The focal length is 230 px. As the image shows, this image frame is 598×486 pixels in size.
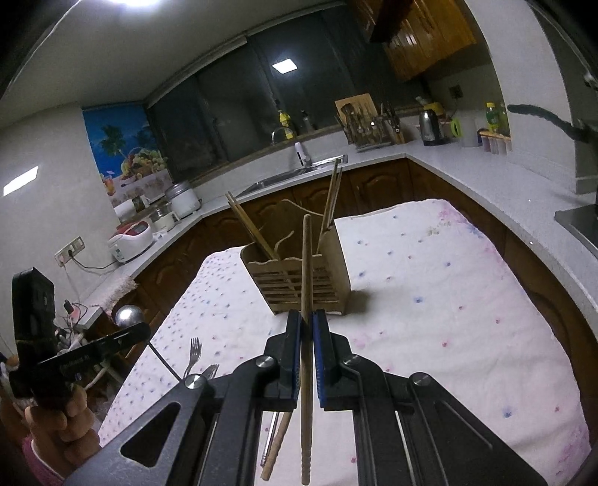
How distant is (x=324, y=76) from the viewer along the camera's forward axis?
153.5 centimetres

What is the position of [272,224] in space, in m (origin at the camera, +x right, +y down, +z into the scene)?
(-0.053, -0.054, 0.389)

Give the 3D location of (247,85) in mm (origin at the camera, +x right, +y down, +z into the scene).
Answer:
(-511, -1577, 1640)

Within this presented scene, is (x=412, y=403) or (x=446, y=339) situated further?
(x=446, y=339)

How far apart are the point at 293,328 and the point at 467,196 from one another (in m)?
0.640

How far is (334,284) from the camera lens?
334 millimetres

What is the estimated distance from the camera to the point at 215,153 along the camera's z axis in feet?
6.561

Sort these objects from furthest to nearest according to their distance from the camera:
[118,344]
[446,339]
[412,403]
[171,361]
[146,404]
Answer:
[171,361] > [146,404] > [446,339] > [118,344] > [412,403]

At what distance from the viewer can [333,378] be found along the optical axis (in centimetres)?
7.1

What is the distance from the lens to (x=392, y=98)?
1522mm

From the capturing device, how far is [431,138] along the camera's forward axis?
1051 millimetres

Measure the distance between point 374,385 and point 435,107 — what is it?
5.871ft

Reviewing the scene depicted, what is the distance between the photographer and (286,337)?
96 mm

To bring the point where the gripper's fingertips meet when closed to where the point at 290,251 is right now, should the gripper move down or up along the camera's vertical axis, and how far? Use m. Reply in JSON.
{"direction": "up", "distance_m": 0.044}

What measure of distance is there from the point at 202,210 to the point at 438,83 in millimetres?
2139

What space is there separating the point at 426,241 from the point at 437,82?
1675mm

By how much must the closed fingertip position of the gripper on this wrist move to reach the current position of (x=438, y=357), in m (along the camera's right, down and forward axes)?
(0.165, 0.089, 0.099)

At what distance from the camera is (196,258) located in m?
1.487

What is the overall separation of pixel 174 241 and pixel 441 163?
149.0cm

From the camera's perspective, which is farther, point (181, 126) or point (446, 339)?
point (181, 126)

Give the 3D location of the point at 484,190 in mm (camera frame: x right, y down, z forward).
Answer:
(455, -167, 427)

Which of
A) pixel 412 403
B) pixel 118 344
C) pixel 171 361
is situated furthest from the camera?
pixel 171 361

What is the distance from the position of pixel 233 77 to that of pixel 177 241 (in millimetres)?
1609

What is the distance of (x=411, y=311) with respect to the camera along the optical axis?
0.310 metres

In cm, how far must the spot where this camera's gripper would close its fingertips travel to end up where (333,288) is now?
21.2

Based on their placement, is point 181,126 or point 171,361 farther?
point 181,126

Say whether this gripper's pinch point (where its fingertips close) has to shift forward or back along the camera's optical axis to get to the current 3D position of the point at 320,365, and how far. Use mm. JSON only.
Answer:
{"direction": "back", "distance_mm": 52}
